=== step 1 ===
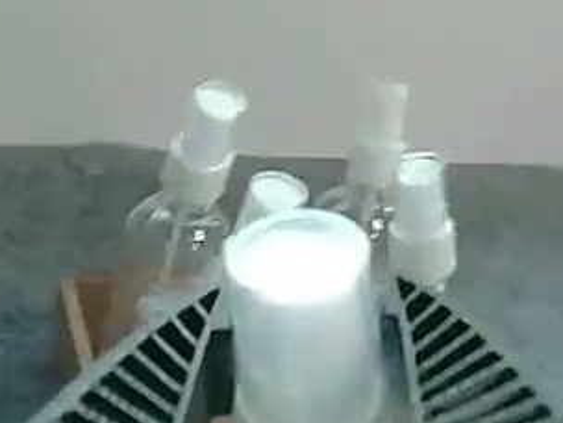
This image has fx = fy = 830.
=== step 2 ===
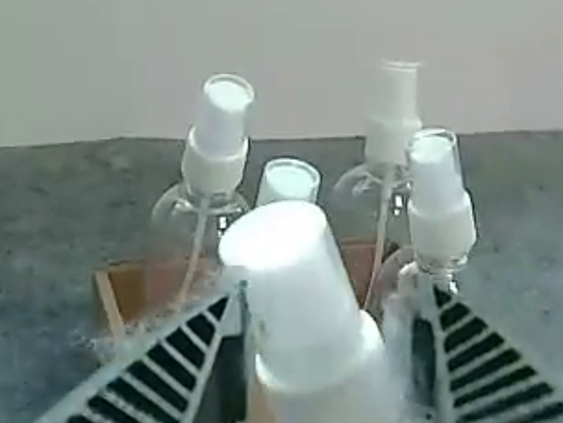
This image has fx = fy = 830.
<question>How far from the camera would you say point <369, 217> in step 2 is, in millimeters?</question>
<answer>351</answer>
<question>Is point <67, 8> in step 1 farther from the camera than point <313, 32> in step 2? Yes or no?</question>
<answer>no</answer>
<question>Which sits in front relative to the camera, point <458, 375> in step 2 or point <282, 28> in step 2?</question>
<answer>point <458, 375> in step 2</answer>
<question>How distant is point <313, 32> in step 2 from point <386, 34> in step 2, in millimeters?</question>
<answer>54</answer>
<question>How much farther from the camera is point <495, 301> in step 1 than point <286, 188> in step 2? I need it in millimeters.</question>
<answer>235</answer>
